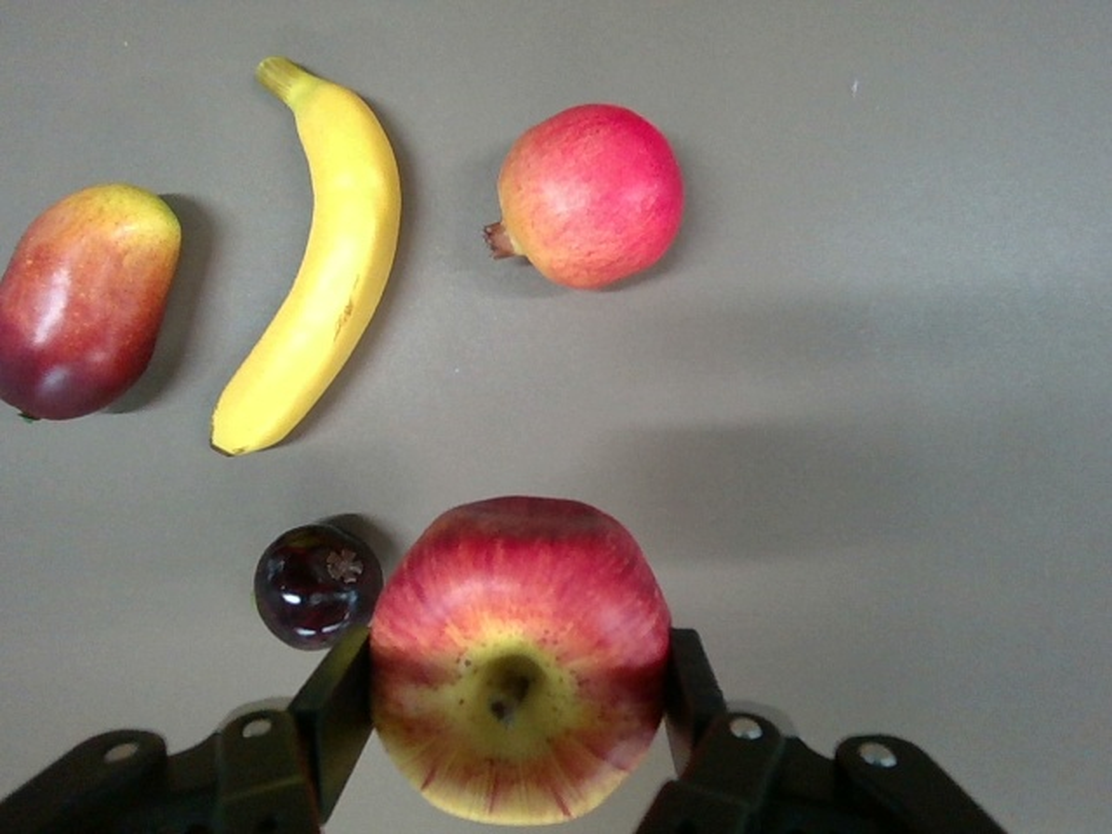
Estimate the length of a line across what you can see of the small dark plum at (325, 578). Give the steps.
Physical span ≈ 5.9 cm
Edges: (262, 620), (371, 549)
Apparent span = √((371 - 262)² + (620 - 549)²) = 130 px
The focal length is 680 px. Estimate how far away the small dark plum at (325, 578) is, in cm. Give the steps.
Depth = focal length × physical span / apparent span = 680 × 5.9 / 130 = 30.9 cm
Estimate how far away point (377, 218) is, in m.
0.30
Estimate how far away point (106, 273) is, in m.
0.30
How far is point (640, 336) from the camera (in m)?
0.34
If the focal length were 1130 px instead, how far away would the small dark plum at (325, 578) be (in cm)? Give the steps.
Depth = focal length × physical span / apparent span = 1130 × 5.9 / 130 = 51.3 cm
